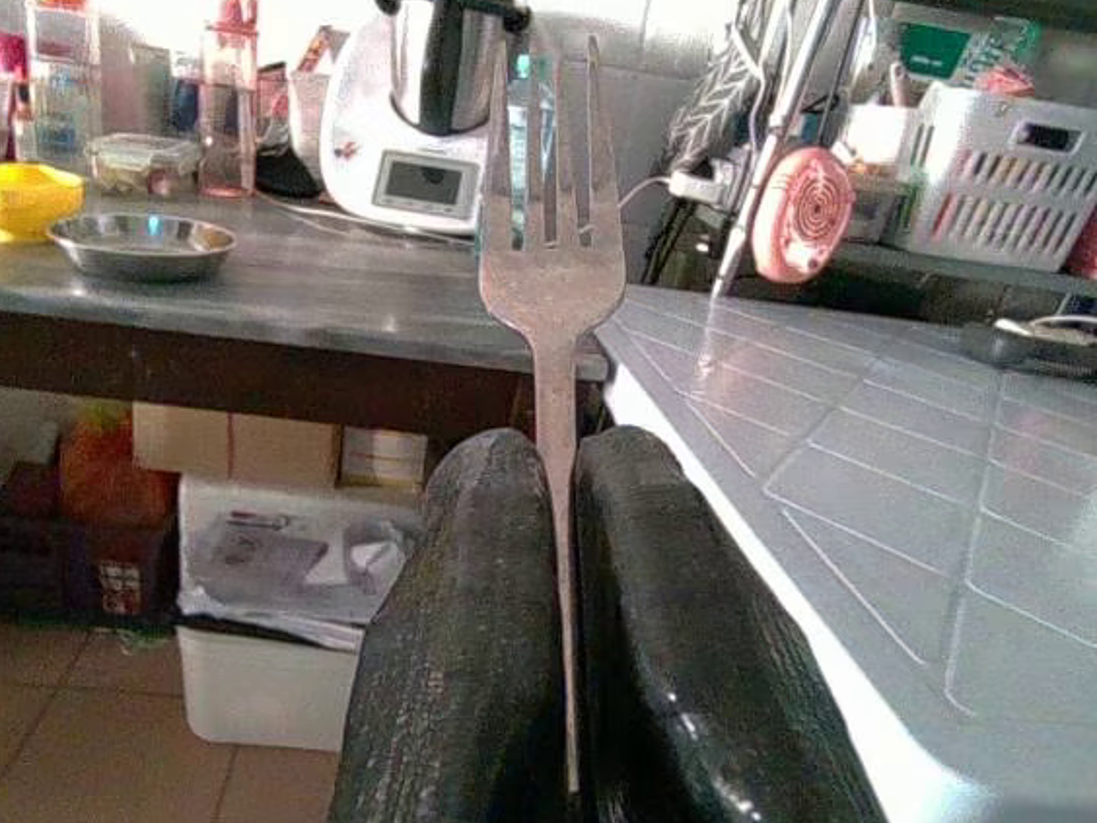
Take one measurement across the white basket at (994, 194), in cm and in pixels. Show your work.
True size ≈ 18.8 cm
Edges: (984, 261), (1011, 98)
Apparent size = √((1011 − 984)² + (261 − 98)²) = 165 px
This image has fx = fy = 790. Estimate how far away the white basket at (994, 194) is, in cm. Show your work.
Distance from the camera = focal length × true size ÷ apparent size = 790 × 18.8 ÷ 165 = 90.0 cm
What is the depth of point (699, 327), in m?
0.801
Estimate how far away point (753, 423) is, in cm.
55.7
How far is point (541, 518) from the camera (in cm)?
7.5
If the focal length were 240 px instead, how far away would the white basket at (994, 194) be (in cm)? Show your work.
Distance from the camera = focal length × true size ÷ apparent size = 240 × 18.8 ÷ 165 = 27.3 cm
